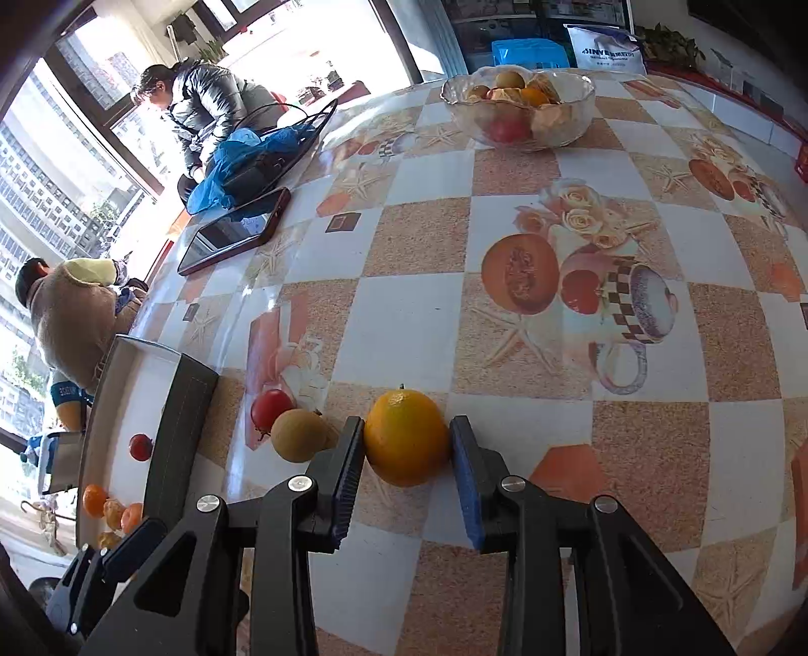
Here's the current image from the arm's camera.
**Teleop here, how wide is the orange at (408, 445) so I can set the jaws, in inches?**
~1.2 in.

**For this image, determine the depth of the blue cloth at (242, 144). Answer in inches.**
~11.0 in.

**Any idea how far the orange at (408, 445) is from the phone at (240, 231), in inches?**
~10.8 in.

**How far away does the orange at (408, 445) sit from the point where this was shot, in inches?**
~4.1 in.

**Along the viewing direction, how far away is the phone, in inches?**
~10.4 in.

